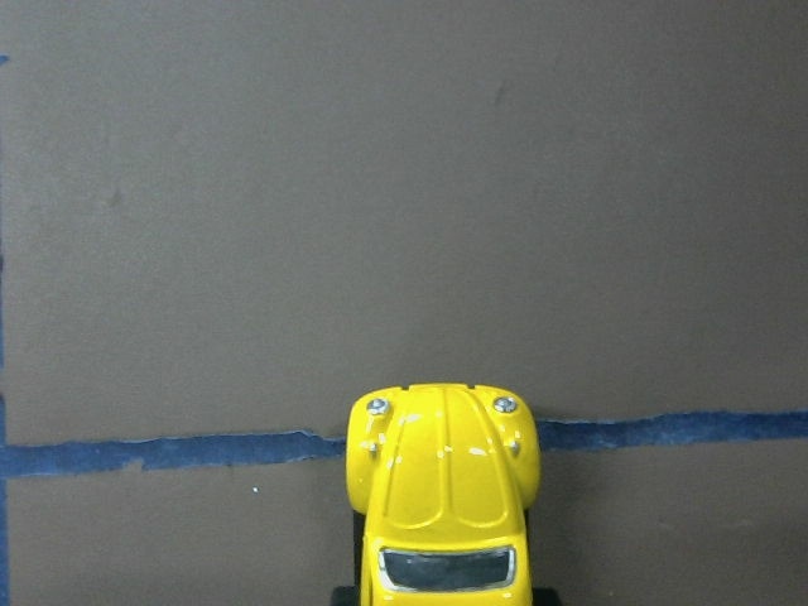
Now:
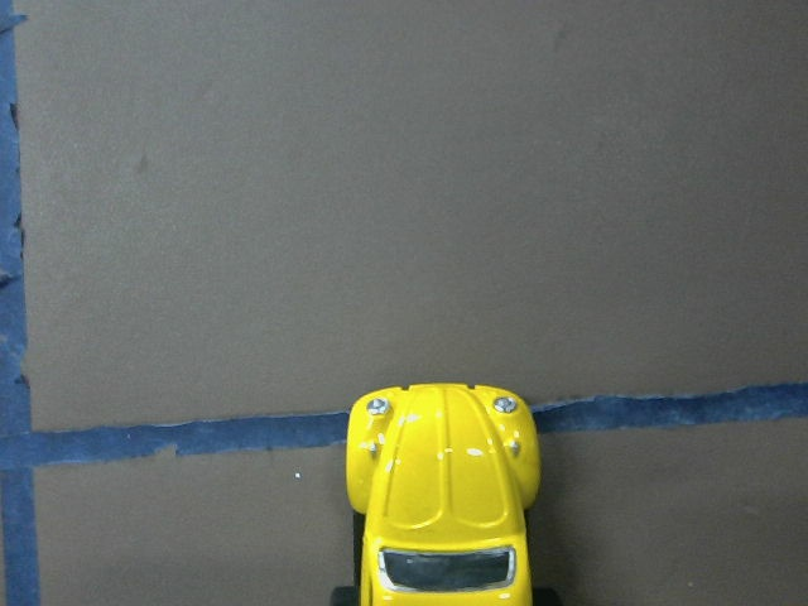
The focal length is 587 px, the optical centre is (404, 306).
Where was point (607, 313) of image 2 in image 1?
[542, 343]
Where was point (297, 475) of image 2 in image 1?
[255, 489]
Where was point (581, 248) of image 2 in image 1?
[519, 282]
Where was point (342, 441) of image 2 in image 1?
[297, 458]
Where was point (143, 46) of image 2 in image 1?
[119, 87]
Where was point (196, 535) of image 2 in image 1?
[159, 545]
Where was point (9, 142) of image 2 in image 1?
out of view
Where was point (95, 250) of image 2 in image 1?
[69, 277]
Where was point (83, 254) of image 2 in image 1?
[59, 280]
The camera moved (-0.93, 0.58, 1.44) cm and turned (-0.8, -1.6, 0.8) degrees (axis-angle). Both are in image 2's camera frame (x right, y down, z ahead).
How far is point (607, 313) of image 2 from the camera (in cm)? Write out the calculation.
Same point in image 1: (542, 343)
Lens distortion: small
With the camera's turn undone = (542, 343) rotated by (0.8, 1.6, -0.8) degrees = (560, 333)
Parallax in x = 560 − 607 = -47 px
Pixels from centre = 560 − 404 = 156 px
Depth = (focal length × move right − pixels from centre × move ahead) / parallax = (587 × (-0.93) − 156 × 1.44) / (-47) = (-545.91 − 224.64) / (-47) = -770.55 / (-47) = 16.4 cm
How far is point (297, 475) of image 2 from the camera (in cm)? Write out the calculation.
Same point in image 1: (255, 489)
Lens distortion: small
With the camera's turn undone = (255, 489) rotated by (0.8, 1.6, -0.8) degrees = (275, 481)
Parallax in x = 275 − 297 = -22 px
Pixels from centre = 275 − 404 = -129 px
Depth = (focal length × move right − pixels from centre × move ahead) / parallax = (587 × (-0.93) − (-129) × 1.44) / (-22) = (-545.91 − (-185.76)) / (-22) = -360.15 / (-22) = 16.4 cm
